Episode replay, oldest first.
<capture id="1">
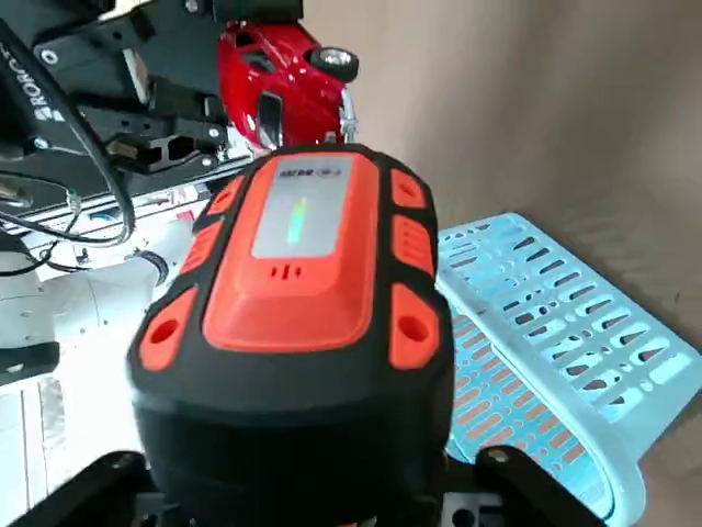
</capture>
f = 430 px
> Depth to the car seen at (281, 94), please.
15 cm
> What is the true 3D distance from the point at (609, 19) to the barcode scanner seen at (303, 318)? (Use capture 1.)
40 cm
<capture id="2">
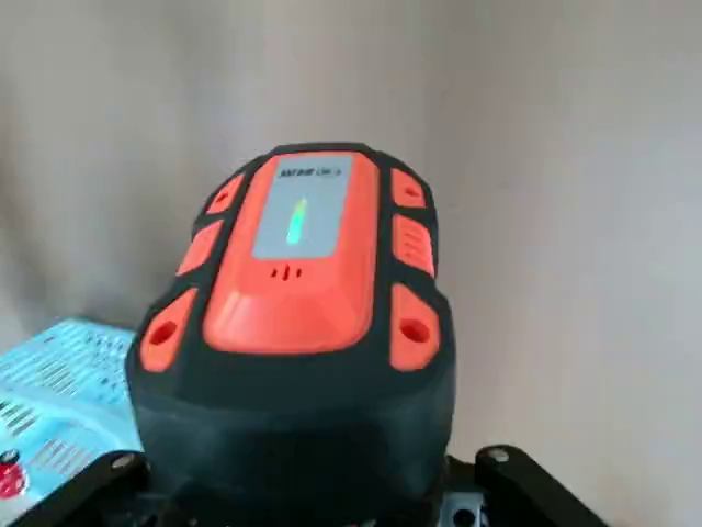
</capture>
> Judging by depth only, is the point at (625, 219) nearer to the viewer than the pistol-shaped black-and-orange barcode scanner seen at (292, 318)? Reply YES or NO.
NO
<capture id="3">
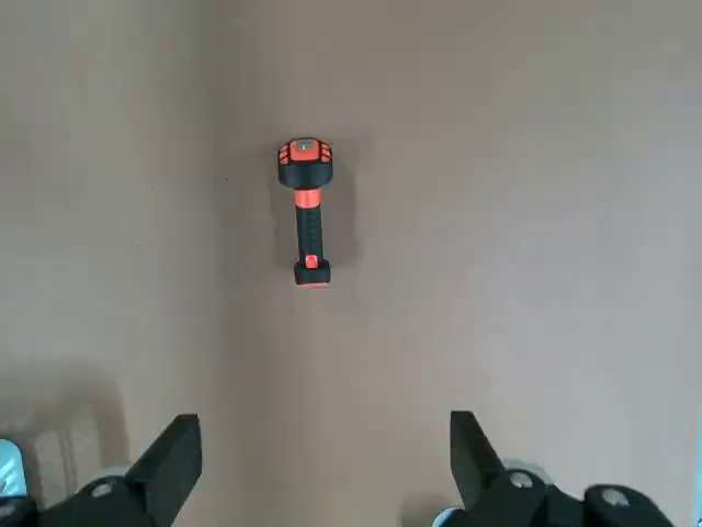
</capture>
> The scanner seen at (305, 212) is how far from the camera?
53 cm
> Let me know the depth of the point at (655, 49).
60 cm
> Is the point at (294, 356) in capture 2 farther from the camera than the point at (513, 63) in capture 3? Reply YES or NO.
NO
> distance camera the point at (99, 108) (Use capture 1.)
19 cm
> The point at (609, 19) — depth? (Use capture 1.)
34 cm
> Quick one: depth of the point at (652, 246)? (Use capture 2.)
38 cm
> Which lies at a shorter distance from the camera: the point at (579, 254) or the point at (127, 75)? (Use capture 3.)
the point at (127, 75)
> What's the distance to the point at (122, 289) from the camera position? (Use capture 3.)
60 cm
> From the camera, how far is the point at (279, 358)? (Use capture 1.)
7 cm
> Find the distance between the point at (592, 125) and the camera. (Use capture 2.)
35 cm
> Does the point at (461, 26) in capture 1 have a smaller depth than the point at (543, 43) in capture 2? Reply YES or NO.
NO
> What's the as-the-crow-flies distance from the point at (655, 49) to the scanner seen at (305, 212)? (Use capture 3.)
55 cm
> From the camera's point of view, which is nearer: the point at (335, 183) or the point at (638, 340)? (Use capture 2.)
the point at (335, 183)
